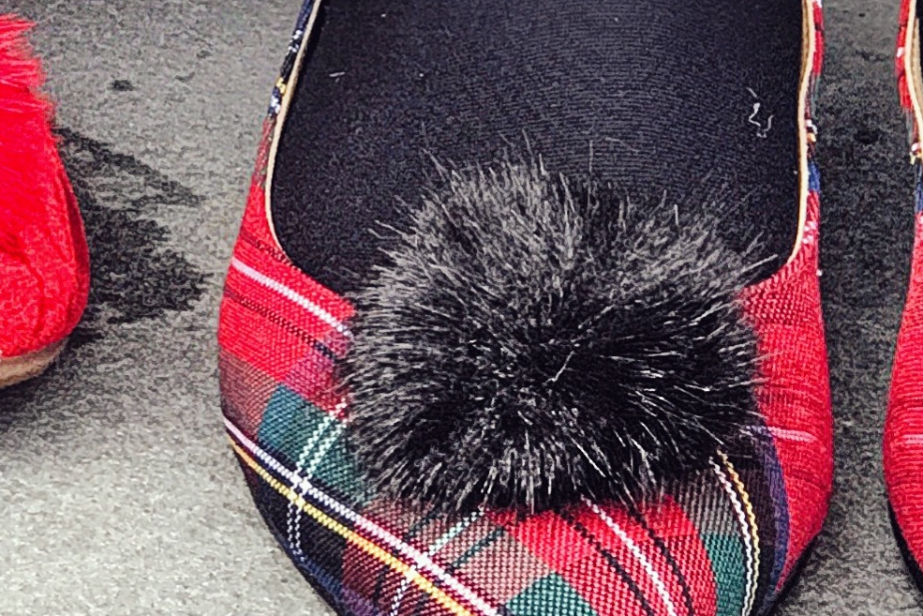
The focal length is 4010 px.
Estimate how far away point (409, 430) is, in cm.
56.2
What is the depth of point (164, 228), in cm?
70.0
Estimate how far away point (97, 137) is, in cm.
74.0
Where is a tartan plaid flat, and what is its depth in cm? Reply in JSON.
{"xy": [572, 561], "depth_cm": 54.9}
